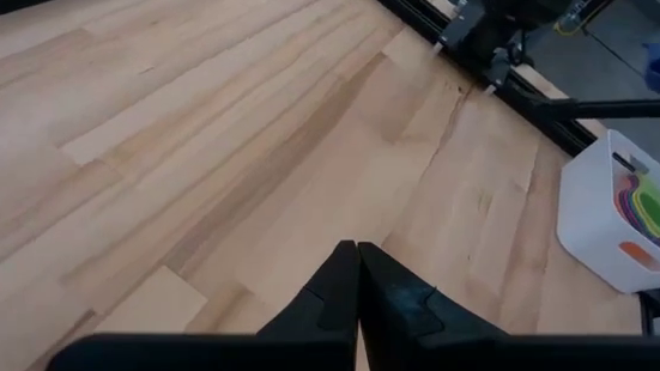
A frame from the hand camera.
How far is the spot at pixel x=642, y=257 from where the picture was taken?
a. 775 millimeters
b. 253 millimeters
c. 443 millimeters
c. 443 millimeters
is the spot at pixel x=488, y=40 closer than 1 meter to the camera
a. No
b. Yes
b. Yes
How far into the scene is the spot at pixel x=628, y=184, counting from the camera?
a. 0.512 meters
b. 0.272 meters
a. 0.512 meters
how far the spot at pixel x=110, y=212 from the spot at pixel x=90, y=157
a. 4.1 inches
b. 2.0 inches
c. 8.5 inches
b. 2.0 inches
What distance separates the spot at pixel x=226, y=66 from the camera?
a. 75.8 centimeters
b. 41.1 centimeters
b. 41.1 centimeters
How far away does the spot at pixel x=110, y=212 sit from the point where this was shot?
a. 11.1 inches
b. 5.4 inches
a. 11.1 inches
